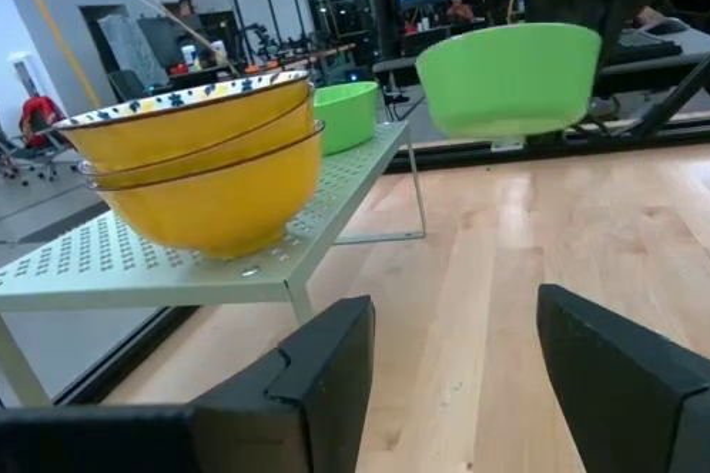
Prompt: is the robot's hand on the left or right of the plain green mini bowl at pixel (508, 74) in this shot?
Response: Left

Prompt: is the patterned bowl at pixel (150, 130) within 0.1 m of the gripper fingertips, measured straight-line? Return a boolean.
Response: False

